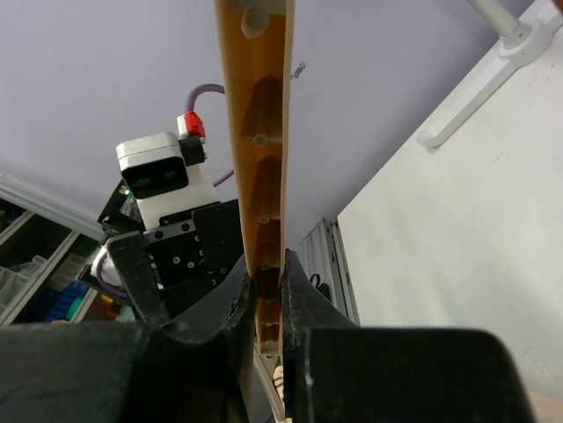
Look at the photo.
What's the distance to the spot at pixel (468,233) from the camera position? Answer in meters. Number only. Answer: 0.427
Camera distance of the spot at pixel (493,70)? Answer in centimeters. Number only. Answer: 49.6
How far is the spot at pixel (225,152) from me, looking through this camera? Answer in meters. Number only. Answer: 0.709
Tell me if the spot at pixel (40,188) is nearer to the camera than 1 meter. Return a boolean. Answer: true
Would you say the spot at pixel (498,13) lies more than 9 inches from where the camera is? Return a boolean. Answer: true
